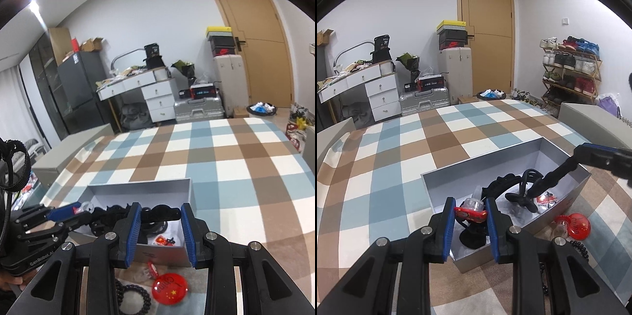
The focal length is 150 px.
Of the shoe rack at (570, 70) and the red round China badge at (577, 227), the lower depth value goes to the red round China badge.
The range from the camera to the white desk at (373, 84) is 112.3 centimetres.
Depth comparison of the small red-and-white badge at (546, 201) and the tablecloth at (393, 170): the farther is the tablecloth.
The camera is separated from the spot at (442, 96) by 129.5 centimetres.
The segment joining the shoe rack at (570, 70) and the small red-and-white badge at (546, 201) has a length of 145.4 centimetres.
